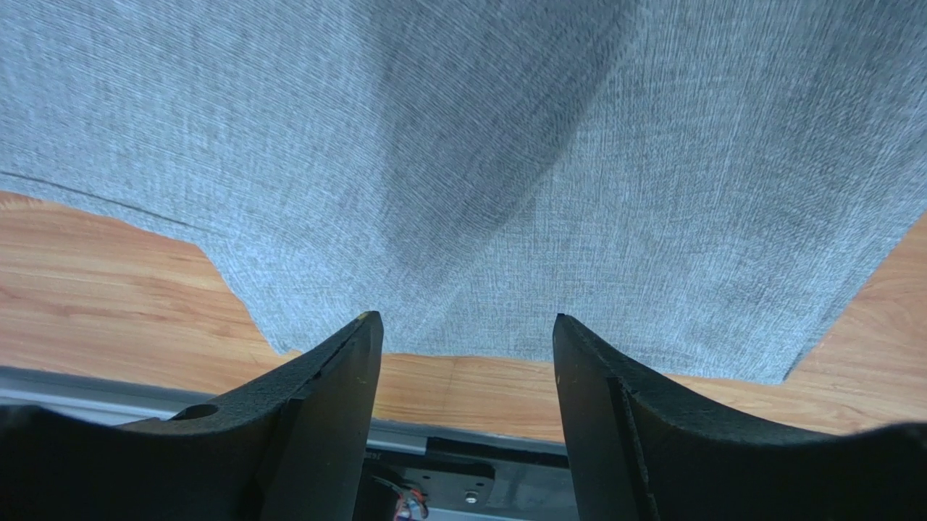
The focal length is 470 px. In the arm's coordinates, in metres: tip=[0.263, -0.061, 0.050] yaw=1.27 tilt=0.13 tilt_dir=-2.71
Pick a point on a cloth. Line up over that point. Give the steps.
Cloth: pixel (468, 165)
Where the gripper would land: (479, 236)
Offset right in the picture ~ -0.004 m
Offset up in the picture ~ 0.032 m
Picture right, in the arm's axes = (cos(yaw), sin(yaw)) = (cos(1.27), sin(1.27)) = (0.296, 0.955)
Picture up, in the arm's axes = (-sin(yaw), cos(yaw)) = (-0.955, 0.296)
Move = offset right * picture right + offset up * picture up = -0.004 * (0.296, 0.955) + 0.032 * (-0.955, 0.296) = (-0.032, 0.006) m
Goal = tip + move = (0.263, -0.061) + (-0.032, 0.006) = (0.231, -0.055) m
Distance to move = sqrt((-0.032)**2 + 0.006**2) = 0.033 m
Lined up before moving (within 0.02 m)? 0.033 >= 0.02, so no
